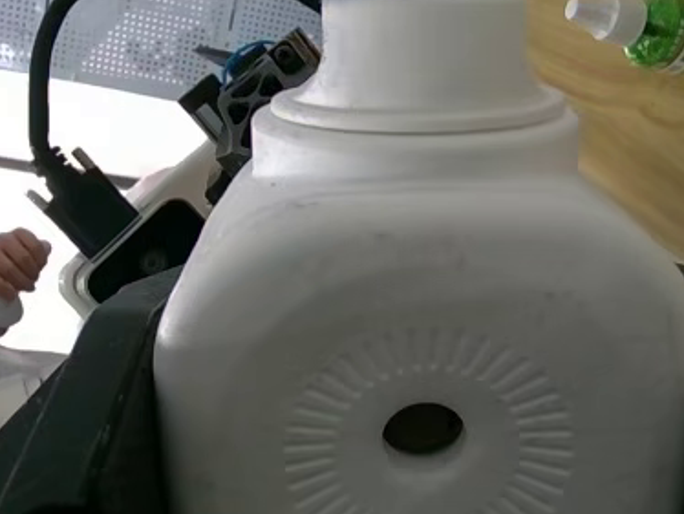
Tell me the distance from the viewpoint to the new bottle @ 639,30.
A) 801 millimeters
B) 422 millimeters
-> B
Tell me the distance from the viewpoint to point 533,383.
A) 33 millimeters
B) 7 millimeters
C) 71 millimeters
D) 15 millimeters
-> C
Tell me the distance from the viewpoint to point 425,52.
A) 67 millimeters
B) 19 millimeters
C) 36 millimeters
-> A
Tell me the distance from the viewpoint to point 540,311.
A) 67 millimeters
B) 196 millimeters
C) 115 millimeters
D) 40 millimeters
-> A
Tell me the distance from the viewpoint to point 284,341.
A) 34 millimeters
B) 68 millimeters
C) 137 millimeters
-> B
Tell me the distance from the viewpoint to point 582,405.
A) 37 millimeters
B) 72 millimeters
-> B
